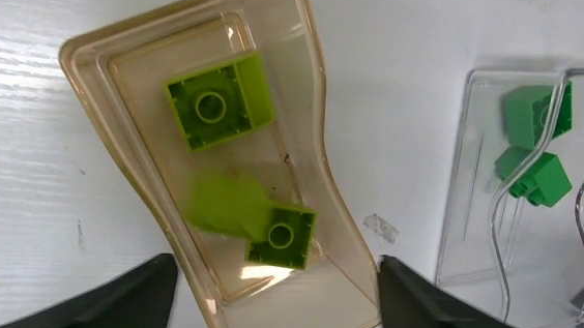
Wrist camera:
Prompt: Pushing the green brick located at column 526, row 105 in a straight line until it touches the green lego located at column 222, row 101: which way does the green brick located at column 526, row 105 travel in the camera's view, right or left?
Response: left

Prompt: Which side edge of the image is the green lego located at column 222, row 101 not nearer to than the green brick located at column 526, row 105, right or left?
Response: right

